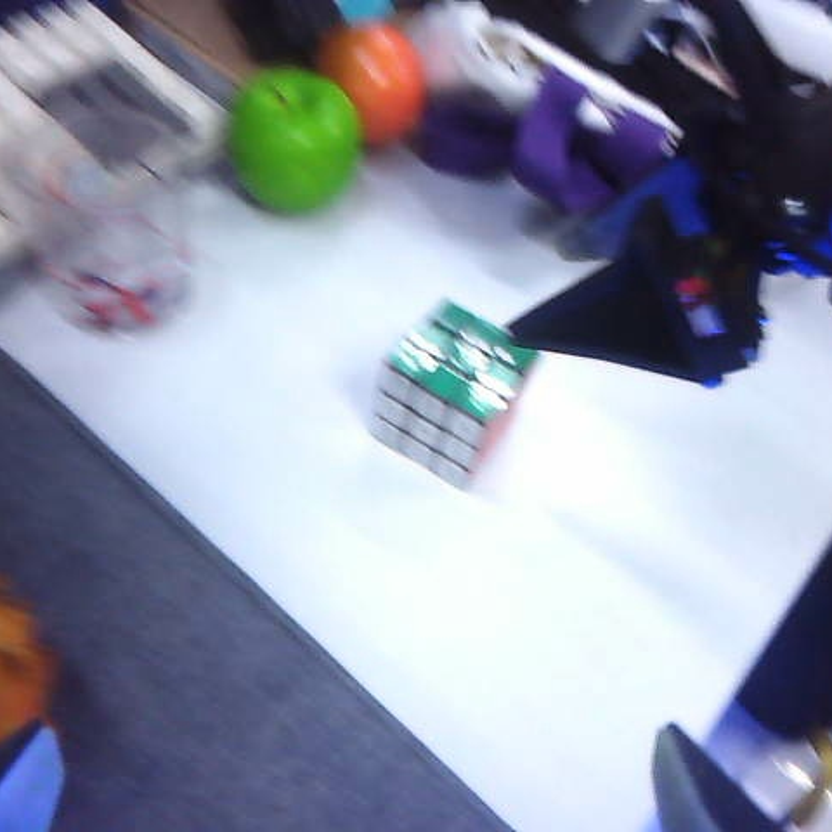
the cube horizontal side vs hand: right
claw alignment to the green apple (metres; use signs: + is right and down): -0.070, -0.003
